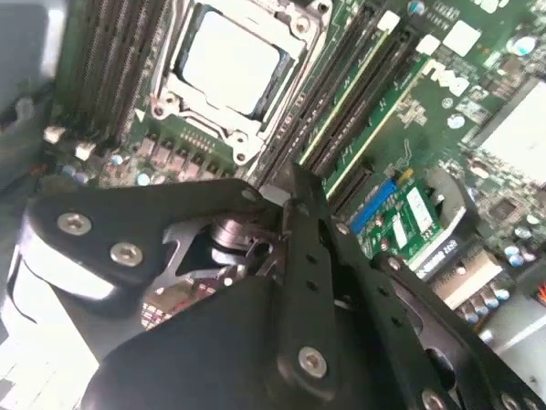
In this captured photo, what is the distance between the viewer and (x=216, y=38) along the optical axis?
0.609ft

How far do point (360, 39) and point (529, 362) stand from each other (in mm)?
216

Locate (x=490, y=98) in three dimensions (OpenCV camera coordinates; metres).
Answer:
(0.115, -0.056, 0.188)

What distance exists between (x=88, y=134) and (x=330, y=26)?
0.516 feet

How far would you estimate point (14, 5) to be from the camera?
16.6 cm

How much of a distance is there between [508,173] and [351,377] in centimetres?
18.8

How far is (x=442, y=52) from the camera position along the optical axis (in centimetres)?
18.1

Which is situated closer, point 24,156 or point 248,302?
point 248,302

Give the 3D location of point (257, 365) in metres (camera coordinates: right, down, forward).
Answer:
(-0.003, 0.030, 0.067)

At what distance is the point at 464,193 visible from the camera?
0.528 ft

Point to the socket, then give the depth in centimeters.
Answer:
(227, 66), 19.2 centimeters

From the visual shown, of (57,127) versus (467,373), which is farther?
(57,127)

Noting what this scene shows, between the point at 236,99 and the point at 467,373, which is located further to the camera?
the point at 236,99

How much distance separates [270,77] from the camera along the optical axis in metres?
0.192

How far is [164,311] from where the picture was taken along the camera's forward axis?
0.254 meters

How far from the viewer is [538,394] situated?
205 mm

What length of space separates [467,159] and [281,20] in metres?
0.129

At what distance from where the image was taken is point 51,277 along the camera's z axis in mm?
71
